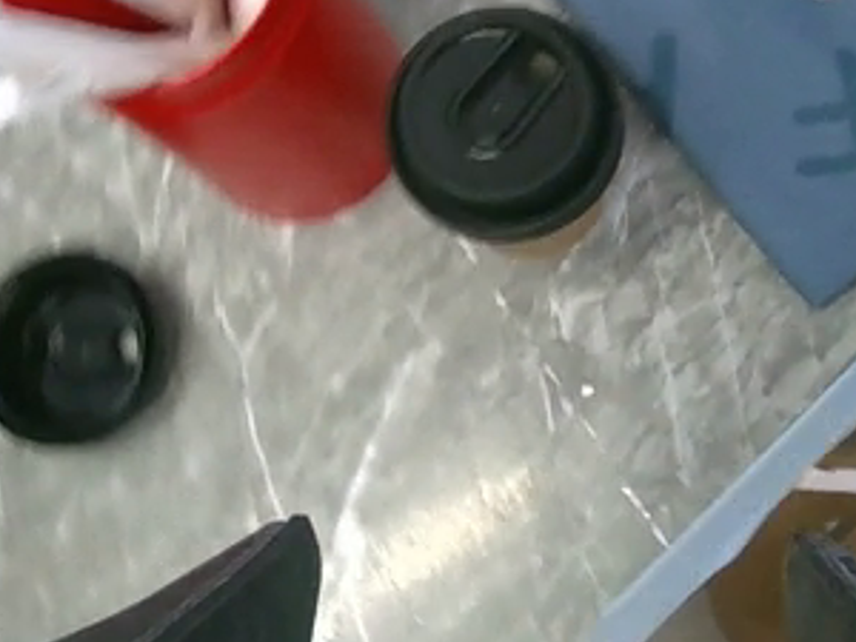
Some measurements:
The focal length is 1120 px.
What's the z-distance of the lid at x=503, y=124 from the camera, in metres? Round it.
about 0.40 metres
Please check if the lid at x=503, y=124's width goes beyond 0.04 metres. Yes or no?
yes
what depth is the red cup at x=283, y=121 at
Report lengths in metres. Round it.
about 0.41 metres
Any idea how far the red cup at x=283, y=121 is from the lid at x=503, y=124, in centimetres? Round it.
about 8 centimetres
